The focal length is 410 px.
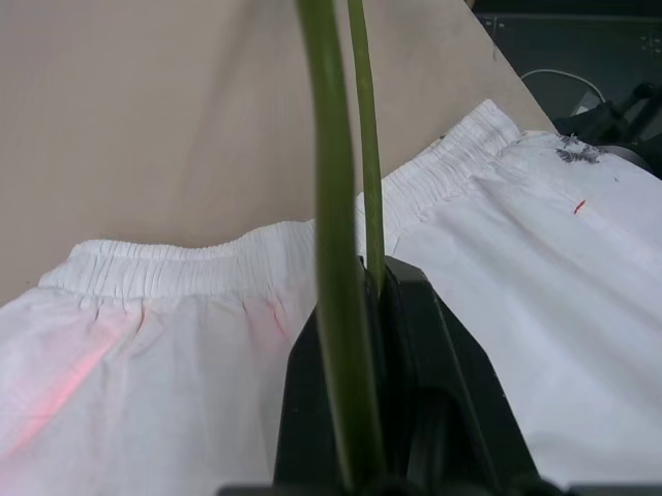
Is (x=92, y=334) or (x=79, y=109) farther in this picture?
(x=79, y=109)

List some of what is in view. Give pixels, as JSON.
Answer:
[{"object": "wire", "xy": [329, 208]}]

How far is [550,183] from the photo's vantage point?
0.611 feet

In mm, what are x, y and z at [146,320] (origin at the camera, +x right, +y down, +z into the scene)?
(-76, 30, 171)

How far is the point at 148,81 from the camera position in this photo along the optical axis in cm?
24.1

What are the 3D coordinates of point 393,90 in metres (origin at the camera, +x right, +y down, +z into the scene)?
(0.038, -0.094, 0.236)

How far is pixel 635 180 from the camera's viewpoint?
0.18 meters

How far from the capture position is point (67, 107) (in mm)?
234

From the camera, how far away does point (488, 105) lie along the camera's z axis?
0.19 meters

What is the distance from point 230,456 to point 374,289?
0.359ft

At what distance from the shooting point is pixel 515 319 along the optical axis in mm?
179

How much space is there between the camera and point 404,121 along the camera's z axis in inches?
8.95

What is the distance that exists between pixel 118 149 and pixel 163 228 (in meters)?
0.06

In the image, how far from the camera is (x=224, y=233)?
201mm

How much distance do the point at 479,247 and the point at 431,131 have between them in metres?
0.07

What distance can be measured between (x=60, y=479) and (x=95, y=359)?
4.4cm

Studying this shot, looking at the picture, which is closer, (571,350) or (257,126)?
(571,350)

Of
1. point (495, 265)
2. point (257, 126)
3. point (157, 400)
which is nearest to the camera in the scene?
point (157, 400)
